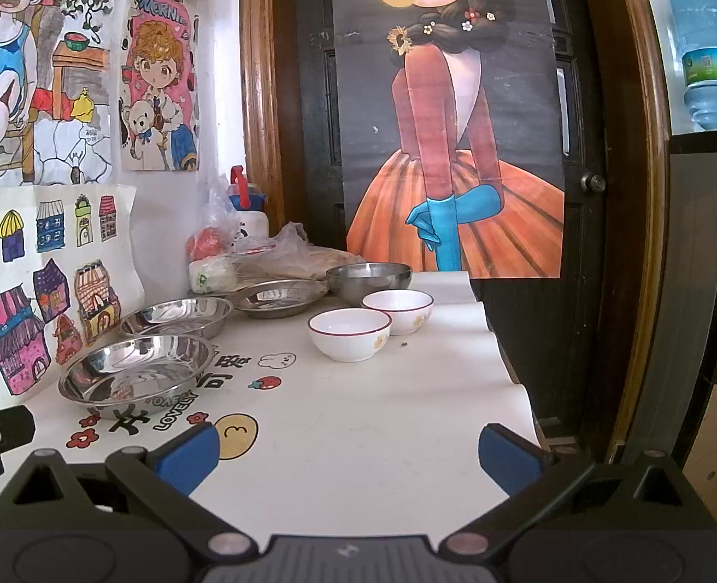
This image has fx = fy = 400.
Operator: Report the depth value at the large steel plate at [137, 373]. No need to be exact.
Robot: ~39 cm.
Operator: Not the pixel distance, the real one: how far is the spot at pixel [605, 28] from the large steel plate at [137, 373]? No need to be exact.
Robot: ~129 cm.
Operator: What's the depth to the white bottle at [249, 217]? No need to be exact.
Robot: ~77 cm.
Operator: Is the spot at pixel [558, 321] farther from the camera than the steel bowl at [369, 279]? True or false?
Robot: True.
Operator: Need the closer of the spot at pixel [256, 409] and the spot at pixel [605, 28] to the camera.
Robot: The spot at pixel [256, 409].
